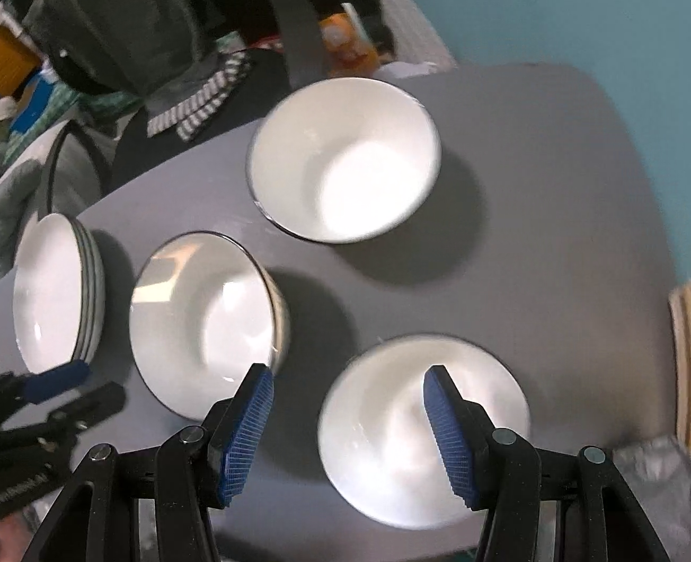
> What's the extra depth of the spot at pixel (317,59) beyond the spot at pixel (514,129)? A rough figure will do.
Approximately 4 inches.
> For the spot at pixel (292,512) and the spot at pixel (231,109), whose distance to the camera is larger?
The spot at pixel (231,109) is more distant.
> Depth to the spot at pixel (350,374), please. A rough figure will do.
It's 6 inches away.
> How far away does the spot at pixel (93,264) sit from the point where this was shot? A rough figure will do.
About 9 inches.
